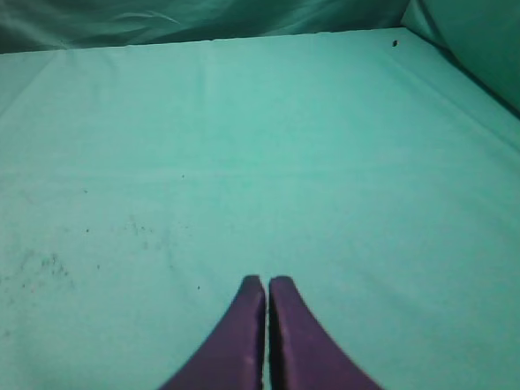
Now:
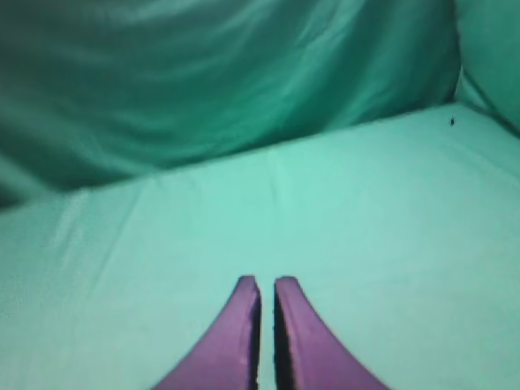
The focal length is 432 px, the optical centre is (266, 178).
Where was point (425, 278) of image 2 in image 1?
[342, 176]
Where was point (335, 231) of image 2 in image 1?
[258, 126]
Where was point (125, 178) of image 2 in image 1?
[31, 48]
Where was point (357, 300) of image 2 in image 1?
[270, 189]
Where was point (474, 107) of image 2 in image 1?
[419, 32]
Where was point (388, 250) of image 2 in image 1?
[310, 148]
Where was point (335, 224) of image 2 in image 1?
[260, 120]
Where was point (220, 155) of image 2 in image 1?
[145, 41]
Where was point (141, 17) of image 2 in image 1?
out of view
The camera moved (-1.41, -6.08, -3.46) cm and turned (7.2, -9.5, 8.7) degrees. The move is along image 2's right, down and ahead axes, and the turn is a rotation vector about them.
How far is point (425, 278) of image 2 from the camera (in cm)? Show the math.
In image 1: (342, 176)
Lens distortion: small
Without the rotation = (342, 176) rotated by (-7.2, 9.5, -8.7) degrees = (422, 214)
Disparity in y = 214 - 278 = -64 px
Pixels from centre = 214 - 178 = 36 px
Depth = (focal length · move down - pixels from centre · move ahead) / disparity = (432 · (-6.08) - 36 · (-3.46)) / (-64) = (-2626.56 - (-124.56)) / (-64) = -2502 / (-64) = 39.1 cm
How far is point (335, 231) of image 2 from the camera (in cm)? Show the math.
In image 1: (258, 126)
Lens distortion: small
Without the rotation = (258, 126) rotated by (-7.2, 9.5, -8.7) degrees = (326, 177)
Disparity in y = 177 - 231 = -54 px
Pixels from centre = 177 - 178 = -1 px
Depth = (focal length · move down - pixels from centre · move ahead) / disparity = (432 · (-6.08) - (-1) · (-3.46)) / (-54) = (-2626.56 - 3.46) / (-54) = -2630.02 / (-54) = 48.7 cm
